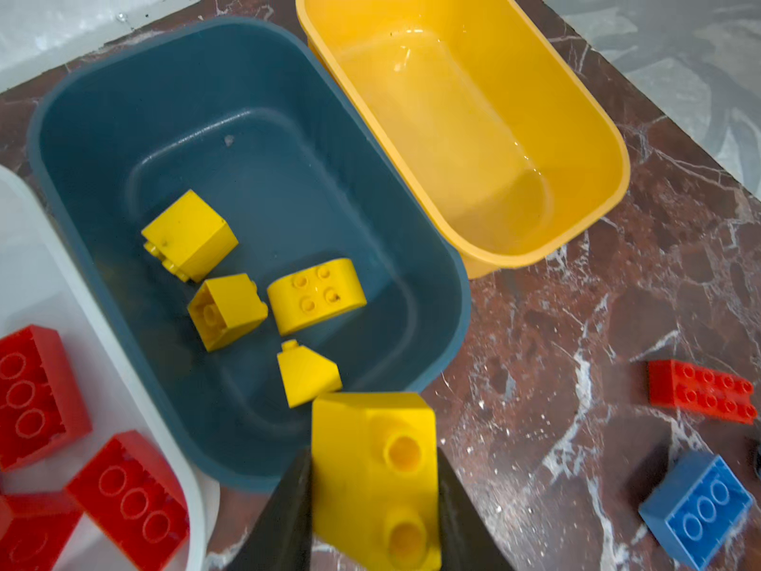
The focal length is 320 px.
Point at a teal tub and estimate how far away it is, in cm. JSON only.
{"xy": [221, 124], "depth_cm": 24.8}
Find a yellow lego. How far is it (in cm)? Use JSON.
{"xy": [375, 475], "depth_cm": 7.2}
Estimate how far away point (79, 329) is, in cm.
20.2
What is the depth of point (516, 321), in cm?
24.9
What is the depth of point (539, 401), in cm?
23.5
